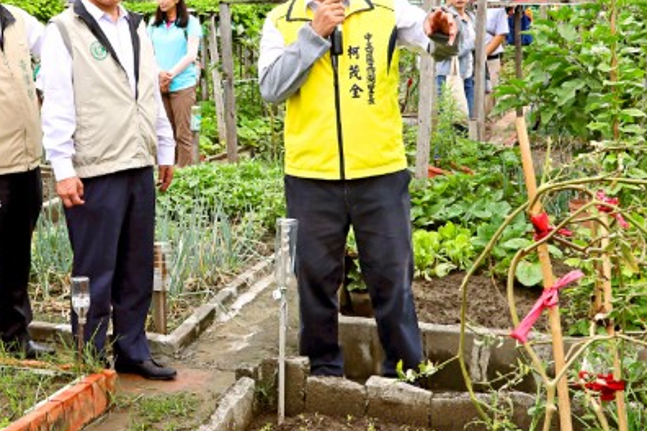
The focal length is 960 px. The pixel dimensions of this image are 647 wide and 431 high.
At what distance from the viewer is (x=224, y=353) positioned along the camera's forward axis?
15.6 feet

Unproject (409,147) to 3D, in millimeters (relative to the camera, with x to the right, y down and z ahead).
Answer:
(757, -611, 8728)

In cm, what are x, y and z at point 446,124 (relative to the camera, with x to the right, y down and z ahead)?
(112, -84, 897)

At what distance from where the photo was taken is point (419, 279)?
5.74 meters

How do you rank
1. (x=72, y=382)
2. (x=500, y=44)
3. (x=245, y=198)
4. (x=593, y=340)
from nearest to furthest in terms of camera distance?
(x=593, y=340)
(x=72, y=382)
(x=245, y=198)
(x=500, y=44)

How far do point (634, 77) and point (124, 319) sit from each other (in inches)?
101

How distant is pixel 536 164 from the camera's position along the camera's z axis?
26.3 feet

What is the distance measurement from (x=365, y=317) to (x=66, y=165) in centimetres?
185

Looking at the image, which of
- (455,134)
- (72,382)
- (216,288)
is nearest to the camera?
(72,382)

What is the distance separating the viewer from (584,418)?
10.7 feet

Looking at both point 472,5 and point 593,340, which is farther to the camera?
point 472,5

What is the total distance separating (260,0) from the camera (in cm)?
887

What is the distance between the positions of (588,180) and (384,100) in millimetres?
1896

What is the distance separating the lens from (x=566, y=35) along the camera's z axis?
573 cm

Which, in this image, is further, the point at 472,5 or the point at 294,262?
the point at 472,5

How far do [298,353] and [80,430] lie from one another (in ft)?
3.97

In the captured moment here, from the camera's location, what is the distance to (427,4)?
24.2ft

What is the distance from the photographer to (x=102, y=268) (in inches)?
164

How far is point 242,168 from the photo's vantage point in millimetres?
7776

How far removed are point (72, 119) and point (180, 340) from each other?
4.30 feet

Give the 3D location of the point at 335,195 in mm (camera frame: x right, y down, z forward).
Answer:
(47, -85, 4002)

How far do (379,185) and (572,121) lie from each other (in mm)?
2163

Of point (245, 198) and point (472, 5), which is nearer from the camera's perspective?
point (245, 198)
